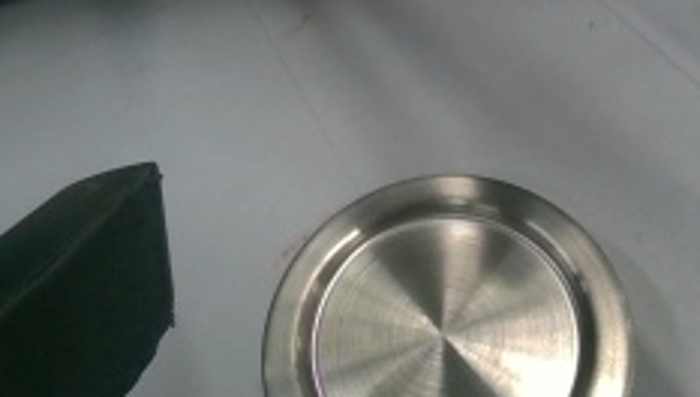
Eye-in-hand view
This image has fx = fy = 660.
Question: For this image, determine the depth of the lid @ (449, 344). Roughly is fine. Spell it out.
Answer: One hundred twenty-seven millimetres.

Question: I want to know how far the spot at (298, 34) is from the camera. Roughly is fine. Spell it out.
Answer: Two hundred nine millimetres.

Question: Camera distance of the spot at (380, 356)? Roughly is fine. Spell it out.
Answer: One hundred twenty-nine millimetres.

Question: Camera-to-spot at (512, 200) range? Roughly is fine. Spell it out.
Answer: One hundred thirty-eight millimetres.

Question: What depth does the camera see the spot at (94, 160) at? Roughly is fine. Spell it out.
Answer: Two hundred millimetres.

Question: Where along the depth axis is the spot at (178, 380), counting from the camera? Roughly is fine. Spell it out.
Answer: One hundred fifty-seven millimetres.

